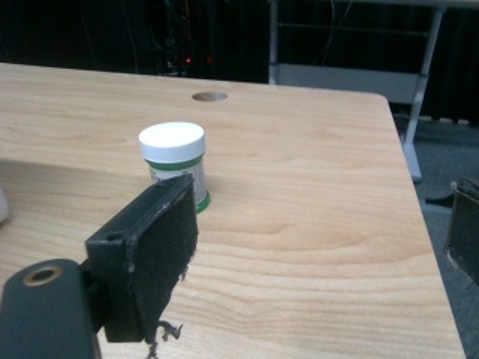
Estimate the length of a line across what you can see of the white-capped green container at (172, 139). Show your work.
Physical size ~ 3.2 cm
Edges: (150, 170), (202, 165)
Apparent size = sqrt((202 - 150)**2 + (170 - 165)**2) = 52 px
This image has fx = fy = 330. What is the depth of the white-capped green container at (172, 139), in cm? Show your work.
Distance = focal length * physical size / apparent size = 330 * 3.2 / 52 = 20.3 cm
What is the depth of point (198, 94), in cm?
46.4
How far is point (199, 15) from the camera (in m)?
1.914
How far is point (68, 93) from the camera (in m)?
0.443
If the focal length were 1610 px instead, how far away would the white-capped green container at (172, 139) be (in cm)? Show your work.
Distance = focal length * physical size / apparent size = 1610 * 3.2 / 52 = 99.1 cm
